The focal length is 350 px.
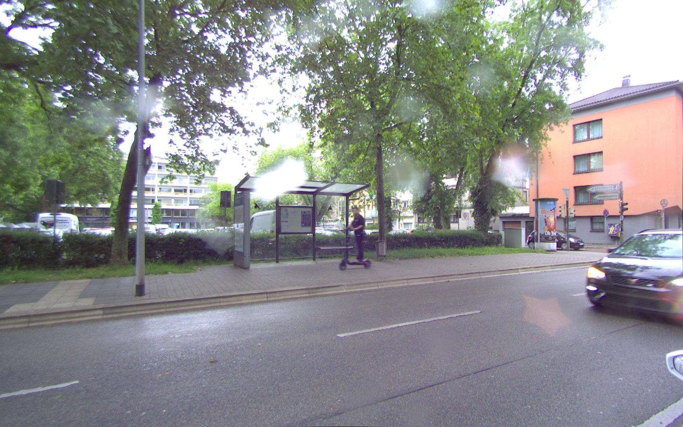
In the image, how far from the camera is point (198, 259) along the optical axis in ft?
39.6

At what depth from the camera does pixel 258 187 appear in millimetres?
12495

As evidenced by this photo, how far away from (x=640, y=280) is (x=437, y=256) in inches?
326

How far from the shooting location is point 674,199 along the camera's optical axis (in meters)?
26.9

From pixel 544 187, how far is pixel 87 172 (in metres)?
57.2

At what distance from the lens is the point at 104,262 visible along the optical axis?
37.1 feet

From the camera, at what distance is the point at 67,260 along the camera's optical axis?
11188 mm

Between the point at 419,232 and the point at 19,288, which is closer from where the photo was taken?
the point at 19,288

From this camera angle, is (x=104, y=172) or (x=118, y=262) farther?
(x=104, y=172)

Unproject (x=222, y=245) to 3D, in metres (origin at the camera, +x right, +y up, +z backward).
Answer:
(-4.73, -1.10, -13.63)

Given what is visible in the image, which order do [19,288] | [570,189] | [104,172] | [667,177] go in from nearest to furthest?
[19,288]
[667,177]
[570,189]
[104,172]

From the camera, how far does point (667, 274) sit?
566 cm

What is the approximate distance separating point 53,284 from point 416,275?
8.84 m

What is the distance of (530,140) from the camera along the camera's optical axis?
17.0 metres

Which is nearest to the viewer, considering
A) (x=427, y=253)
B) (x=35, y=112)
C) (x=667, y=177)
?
(x=427, y=253)

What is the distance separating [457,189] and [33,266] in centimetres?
2647

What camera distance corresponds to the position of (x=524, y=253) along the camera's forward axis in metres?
16.1

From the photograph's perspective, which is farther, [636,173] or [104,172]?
[104,172]

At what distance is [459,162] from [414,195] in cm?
412

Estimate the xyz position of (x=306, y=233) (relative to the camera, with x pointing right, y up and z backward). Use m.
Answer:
(-1.68, -0.76, -15.66)

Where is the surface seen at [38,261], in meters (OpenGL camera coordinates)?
(-9.35, -1.34, -10.71)

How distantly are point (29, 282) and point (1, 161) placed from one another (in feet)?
58.6

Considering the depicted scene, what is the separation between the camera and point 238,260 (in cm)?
1122
